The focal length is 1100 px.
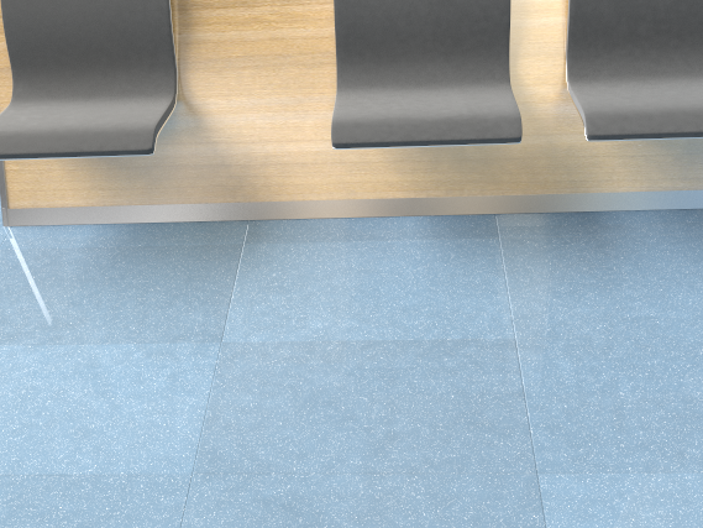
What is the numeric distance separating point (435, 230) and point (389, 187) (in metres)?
0.20

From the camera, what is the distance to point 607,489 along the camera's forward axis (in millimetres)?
2275

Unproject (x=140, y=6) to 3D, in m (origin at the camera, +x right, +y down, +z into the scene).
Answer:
(-0.60, -0.73, 3.13)

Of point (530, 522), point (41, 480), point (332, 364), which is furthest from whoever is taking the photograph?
point (332, 364)

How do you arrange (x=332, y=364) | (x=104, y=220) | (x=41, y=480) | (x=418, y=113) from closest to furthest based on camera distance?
(x=41, y=480) → (x=332, y=364) → (x=418, y=113) → (x=104, y=220)

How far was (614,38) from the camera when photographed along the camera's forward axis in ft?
10.3

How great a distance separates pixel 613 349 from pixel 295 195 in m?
1.09

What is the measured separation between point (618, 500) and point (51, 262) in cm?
175

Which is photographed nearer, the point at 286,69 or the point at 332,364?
the point at 332,364

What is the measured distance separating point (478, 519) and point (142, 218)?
61.9 inches

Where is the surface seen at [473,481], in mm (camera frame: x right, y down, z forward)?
(257, 457, 2306)

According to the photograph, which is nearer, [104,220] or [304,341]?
[304,341]

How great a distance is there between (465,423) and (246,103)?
1272 mm

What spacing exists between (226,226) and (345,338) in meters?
0.70

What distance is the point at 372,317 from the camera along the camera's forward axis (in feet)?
9.33

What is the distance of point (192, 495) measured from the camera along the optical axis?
230 centimetres

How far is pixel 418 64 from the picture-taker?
317cm

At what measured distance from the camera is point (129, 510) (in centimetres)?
227

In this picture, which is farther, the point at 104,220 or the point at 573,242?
the point at 104,220

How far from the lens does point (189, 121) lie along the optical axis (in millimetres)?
3263

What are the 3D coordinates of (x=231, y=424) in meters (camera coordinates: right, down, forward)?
(-0.28, 0.37, 2.49)

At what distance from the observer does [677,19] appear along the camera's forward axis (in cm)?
309

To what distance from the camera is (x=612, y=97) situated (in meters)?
2.98
